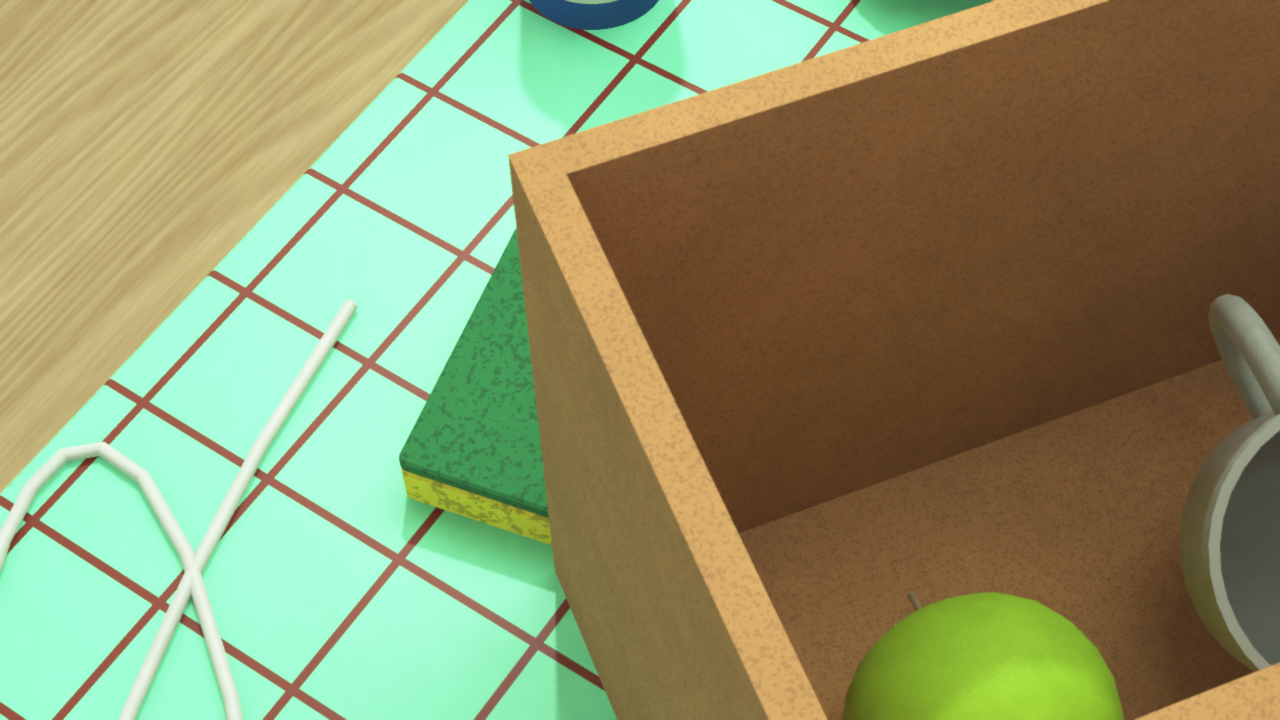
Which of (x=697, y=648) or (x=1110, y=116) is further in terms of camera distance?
(x=1110, y=116)

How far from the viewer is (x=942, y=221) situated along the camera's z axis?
1.956 ft

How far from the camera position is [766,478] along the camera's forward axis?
68.0 cm

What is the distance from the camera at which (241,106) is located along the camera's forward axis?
169.8 cm

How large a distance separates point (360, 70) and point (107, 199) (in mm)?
229

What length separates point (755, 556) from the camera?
2.294 ft

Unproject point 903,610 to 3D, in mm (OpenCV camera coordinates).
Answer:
(86, 82, 687)

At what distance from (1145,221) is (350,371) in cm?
28.1

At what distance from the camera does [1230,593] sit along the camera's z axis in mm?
645

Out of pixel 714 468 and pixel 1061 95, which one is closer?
pixel 1061 95

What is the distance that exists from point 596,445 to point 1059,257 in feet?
0.595

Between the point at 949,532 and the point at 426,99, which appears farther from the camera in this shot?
the point at 426,99

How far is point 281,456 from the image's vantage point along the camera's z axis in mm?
728

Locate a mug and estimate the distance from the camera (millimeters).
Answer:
(1247, 502), 646 millimeters

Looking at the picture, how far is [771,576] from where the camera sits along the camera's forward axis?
0.695 m

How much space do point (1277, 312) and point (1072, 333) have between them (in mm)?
92

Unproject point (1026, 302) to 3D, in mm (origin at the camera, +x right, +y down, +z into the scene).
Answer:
(120, -18, 652)

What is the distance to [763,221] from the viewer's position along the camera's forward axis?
562 millimetres
